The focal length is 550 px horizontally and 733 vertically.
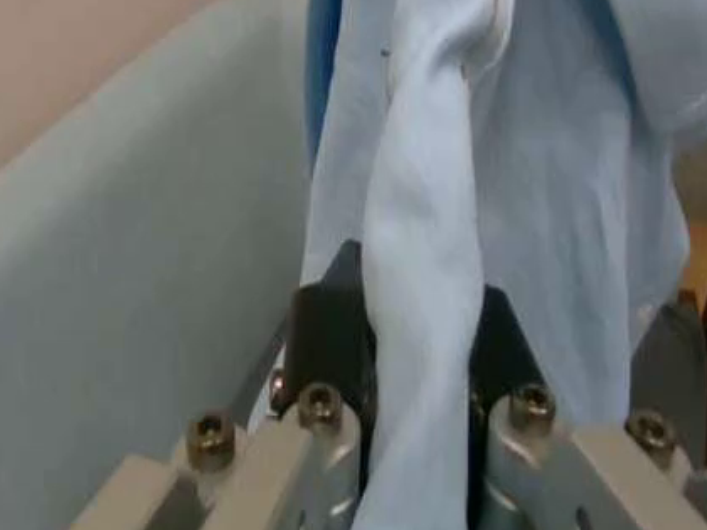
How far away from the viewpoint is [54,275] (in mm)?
581

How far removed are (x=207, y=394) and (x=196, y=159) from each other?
0.258 meters

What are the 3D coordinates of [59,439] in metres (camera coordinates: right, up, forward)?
(-0.330, -0.147, 0.595)

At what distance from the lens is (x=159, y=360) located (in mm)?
712

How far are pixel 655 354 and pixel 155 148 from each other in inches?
26.88

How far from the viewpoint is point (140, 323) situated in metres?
0.684

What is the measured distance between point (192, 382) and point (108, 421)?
14.2cm

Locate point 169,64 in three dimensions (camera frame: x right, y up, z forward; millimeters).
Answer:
(-253, 205, 742)

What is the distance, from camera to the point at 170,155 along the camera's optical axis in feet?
2.323

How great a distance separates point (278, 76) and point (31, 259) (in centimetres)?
44.5

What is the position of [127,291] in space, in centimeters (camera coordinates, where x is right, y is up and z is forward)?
(-28.0, -2.5, 66.4)

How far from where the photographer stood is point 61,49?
26.70 inches

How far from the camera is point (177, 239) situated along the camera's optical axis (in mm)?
729

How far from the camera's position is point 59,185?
0.610m

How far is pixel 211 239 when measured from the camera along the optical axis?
0.779 meters

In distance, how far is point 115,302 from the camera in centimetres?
65.0

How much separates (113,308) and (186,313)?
11.5 cm
